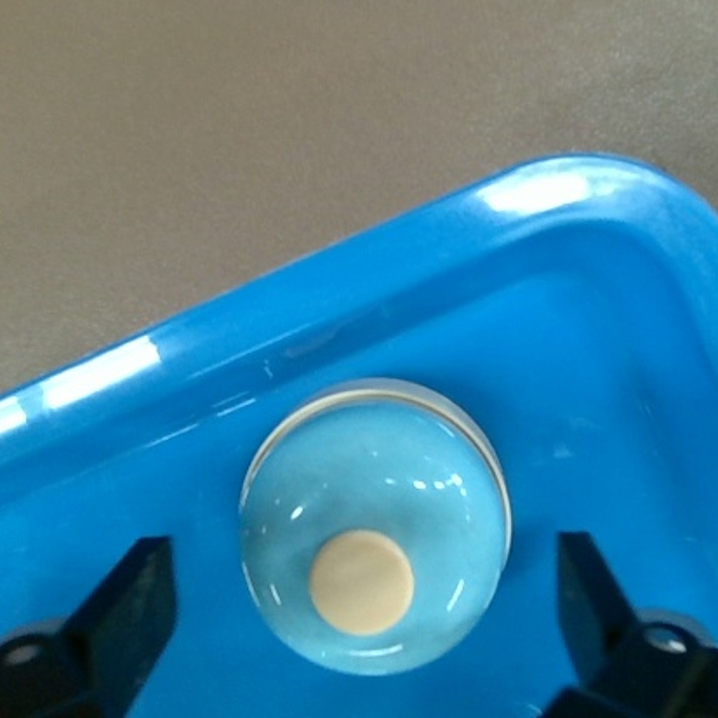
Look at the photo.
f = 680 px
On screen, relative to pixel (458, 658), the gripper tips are higher.
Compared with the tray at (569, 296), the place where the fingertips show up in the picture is lower.
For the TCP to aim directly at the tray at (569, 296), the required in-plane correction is 4.9 cm to the right and 6.1 cm up.
